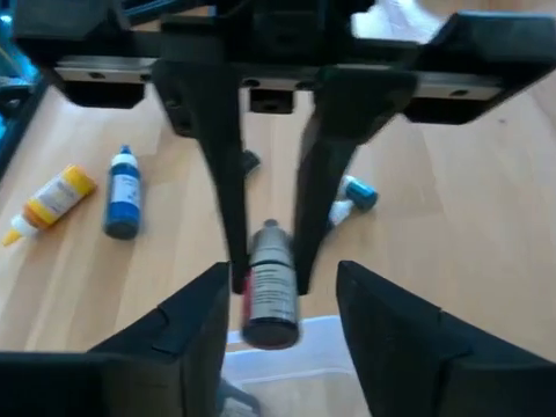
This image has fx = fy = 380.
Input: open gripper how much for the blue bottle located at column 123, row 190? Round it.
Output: That'd be about 3 cm.
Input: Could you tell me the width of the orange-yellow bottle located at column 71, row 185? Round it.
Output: Just about 4 cm.
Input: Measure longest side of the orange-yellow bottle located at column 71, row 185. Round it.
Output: It comes to about 12 cm.
